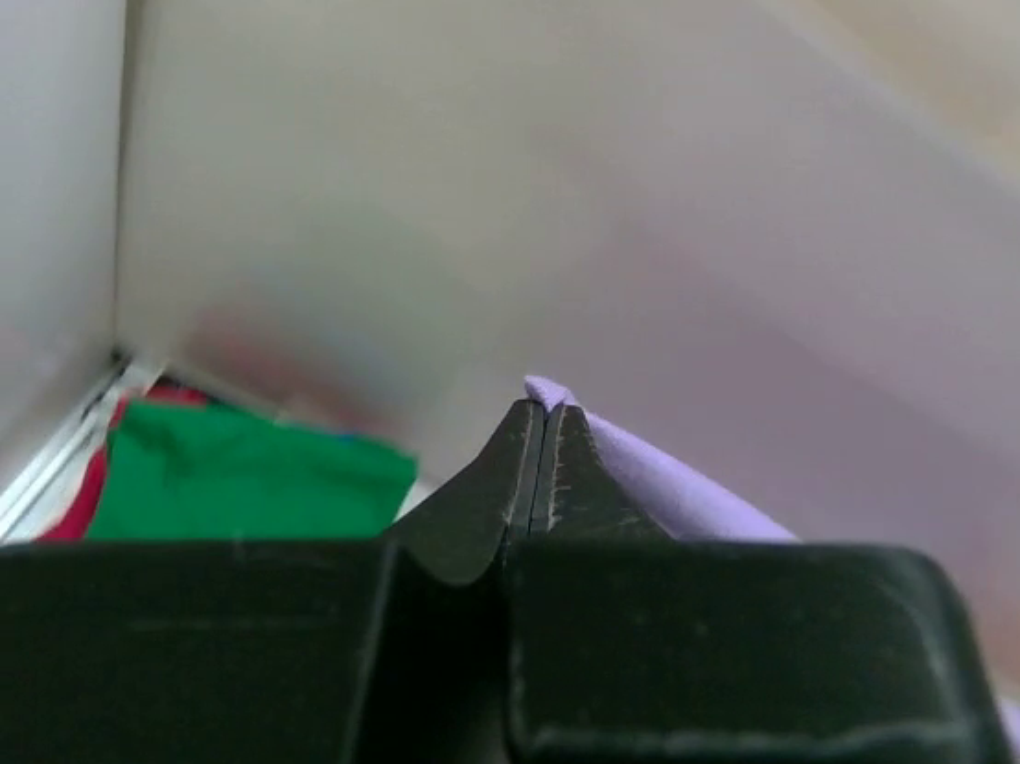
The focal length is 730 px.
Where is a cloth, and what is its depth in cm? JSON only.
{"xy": [210, 474], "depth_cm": 54.3}
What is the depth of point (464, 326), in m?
0.587
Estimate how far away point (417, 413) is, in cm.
67.3
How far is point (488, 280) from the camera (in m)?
0.548
